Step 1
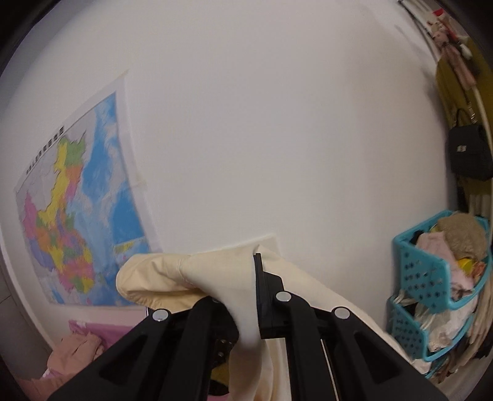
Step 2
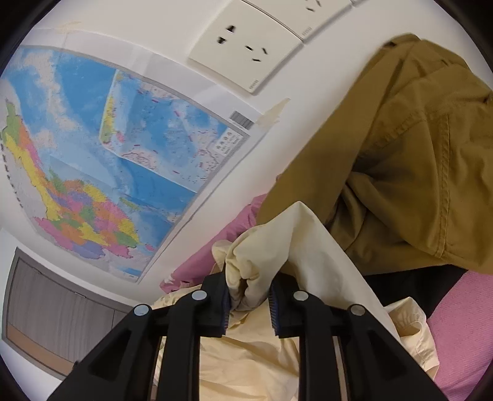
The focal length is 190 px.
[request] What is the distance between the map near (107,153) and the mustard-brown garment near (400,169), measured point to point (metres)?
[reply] roughly 0.347 m
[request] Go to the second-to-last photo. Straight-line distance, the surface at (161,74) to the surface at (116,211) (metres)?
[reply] I'd say 0.358 m.
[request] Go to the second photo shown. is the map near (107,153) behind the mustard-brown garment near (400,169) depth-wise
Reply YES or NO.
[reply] YES
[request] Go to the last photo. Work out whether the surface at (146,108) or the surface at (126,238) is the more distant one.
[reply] The surface at (126,238) is deeper.
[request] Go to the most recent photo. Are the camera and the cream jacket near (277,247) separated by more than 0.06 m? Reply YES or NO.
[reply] YES
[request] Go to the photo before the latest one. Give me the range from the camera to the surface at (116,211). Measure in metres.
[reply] Close to 0.399 m.
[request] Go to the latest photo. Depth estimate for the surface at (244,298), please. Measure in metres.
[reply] Looks like 0.091 m.
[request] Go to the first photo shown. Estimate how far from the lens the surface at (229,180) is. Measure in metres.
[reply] The camera is 0.402 m from the surface at (229,180).
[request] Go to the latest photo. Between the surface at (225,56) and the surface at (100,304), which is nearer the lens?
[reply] The surface at (225,56).
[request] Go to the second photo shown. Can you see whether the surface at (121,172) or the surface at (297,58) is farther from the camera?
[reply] The surface at (121,172) is the farther one.
